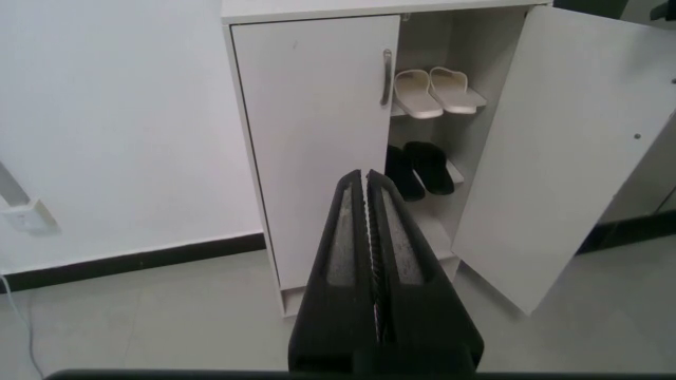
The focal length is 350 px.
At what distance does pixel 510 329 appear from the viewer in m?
0.870

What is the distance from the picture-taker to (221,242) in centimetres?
99.0

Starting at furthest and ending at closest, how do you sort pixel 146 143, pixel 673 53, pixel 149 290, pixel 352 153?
pixel 149 290
pixel 146 143
pixel 352 153
pixel 673 53

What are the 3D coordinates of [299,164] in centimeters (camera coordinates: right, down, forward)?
(-5.9, -5.0, 57.4)

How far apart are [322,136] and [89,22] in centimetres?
46.5

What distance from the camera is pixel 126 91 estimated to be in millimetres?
689

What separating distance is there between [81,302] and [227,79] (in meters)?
0.717

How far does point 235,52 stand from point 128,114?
1.357ft

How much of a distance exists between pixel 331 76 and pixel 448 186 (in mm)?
401

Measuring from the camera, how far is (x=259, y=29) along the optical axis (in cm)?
43.0

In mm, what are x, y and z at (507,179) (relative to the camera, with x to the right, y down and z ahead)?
(329, -27, 658)

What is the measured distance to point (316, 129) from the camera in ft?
1.774

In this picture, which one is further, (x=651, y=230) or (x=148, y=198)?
(x=651, y=230)

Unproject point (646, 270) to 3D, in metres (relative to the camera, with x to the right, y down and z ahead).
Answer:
(0.919, 0.226, 1.006)

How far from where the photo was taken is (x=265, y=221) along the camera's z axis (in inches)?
24.71

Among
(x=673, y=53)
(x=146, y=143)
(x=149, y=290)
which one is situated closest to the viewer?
(x=673, y=53)

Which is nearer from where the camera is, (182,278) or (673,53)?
(673,53)

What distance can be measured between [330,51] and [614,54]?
1.228ft

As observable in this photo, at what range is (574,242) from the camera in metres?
0.582

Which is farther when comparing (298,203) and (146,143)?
(146,143)

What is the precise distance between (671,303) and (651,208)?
26.7 cm

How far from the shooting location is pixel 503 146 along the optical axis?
640 mm

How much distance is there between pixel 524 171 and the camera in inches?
24.43
